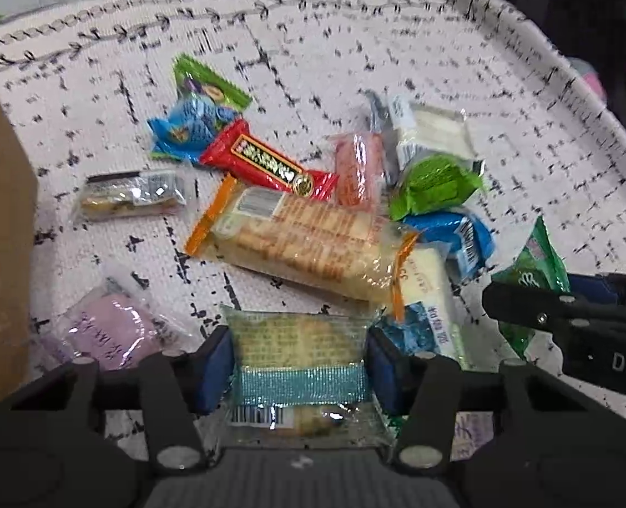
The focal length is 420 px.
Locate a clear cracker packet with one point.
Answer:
(302, 351)

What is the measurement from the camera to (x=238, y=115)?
0.748 ft

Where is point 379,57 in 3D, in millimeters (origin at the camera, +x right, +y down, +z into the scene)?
(54, -156, 300)

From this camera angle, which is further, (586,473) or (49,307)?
(49,307)

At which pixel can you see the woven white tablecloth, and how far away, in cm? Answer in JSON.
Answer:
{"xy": [415, 35], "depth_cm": 33.7}

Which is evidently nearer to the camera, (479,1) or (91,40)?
(91,40)

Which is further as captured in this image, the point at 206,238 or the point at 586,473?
the point at 206,238

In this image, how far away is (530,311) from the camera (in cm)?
15.4

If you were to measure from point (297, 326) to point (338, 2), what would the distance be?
1.035 ft

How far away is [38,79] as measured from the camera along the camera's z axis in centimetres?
21.7

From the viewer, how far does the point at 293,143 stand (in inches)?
9.65

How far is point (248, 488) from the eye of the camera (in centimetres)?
5.4

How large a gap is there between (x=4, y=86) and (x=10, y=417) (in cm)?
25.9

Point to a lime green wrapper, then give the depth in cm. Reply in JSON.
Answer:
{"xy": [432, 187], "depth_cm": 21.6}

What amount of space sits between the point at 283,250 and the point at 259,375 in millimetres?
66

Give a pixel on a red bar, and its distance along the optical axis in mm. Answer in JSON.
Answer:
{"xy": [268, 162], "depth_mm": 215}

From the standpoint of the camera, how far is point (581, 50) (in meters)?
0.35

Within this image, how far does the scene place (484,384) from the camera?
89 mm

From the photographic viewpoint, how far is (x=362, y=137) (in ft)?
0.76

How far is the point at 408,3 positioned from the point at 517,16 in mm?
120

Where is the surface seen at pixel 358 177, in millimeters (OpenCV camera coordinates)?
(25, -42, 225)

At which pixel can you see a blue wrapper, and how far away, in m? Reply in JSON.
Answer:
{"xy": [457, 232], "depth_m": 0.224}

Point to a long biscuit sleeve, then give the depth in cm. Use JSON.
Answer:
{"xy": [304, 251], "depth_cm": 18.1}
